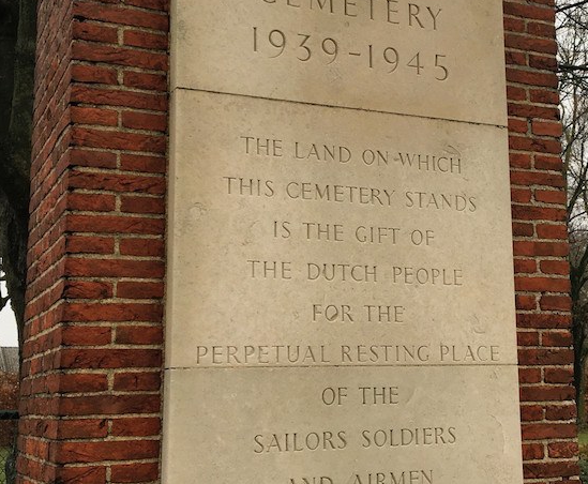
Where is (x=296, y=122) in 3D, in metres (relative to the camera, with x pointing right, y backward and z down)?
(0.01, -3.92, -0.53)

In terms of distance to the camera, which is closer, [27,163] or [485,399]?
[485,399]

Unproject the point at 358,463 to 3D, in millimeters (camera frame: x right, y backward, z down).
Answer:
(277, -3830, 945)

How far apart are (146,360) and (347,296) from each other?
0.91 metres

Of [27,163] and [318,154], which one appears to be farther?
[27,163]

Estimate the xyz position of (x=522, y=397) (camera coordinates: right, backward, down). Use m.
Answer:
(1.11, -4.29, 0.76)

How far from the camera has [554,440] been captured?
4.33 m

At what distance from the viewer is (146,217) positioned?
3.75 metres

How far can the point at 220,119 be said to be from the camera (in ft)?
12.5

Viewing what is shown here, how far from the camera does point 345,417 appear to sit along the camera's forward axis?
12.6 feet

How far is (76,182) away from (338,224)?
1.13 m

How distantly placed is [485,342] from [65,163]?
2.06 metres

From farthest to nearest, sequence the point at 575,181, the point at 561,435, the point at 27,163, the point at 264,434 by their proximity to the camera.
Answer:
the point at 575,181 > the point at 27,163 > the point at 561,435 > the point at 264,434

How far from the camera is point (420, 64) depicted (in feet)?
13.9

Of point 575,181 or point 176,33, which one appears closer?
point 176,33

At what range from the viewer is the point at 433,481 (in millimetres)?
3956

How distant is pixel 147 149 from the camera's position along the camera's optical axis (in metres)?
3.79

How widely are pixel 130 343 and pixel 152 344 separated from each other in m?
0.09

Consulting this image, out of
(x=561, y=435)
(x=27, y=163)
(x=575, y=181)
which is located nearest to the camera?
(x=561, y=435)

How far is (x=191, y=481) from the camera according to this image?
3549 millimetres

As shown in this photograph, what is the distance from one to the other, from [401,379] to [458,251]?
67 centimetres

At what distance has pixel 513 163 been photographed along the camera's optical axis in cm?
445

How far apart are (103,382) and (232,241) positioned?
0.77 metres
